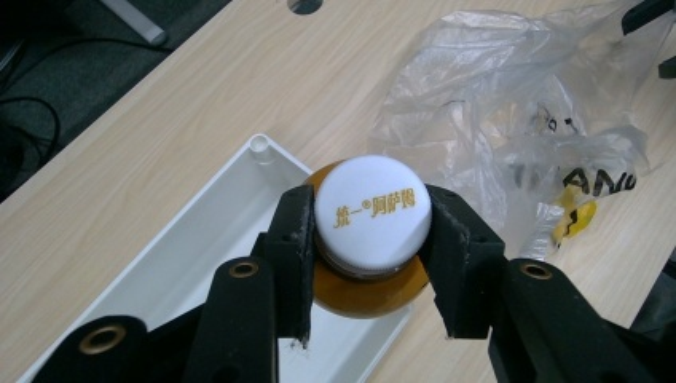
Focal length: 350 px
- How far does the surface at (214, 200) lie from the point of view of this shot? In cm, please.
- 32.4 cm
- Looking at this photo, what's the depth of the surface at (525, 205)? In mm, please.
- 238 mm
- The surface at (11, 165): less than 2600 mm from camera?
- Yep
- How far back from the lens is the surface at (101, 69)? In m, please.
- 1.343 m
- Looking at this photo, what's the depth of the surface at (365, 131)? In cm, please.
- 40.5 cm
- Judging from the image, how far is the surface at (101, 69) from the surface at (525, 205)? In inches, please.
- 63.2 in
